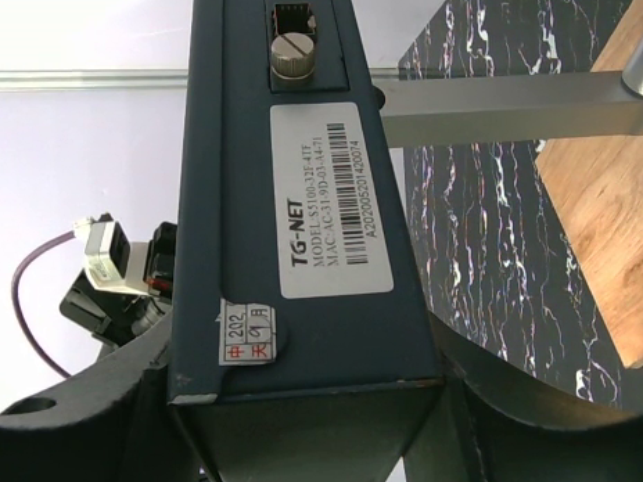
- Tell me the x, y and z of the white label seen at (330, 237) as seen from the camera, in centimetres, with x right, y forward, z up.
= (0.4, 10.1, -0.3)
